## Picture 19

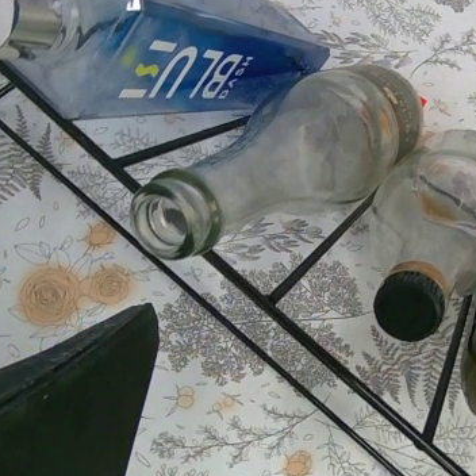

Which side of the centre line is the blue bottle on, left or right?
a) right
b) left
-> b) left
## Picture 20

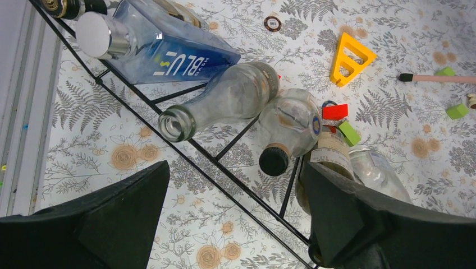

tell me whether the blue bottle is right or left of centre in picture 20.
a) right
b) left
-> b) left
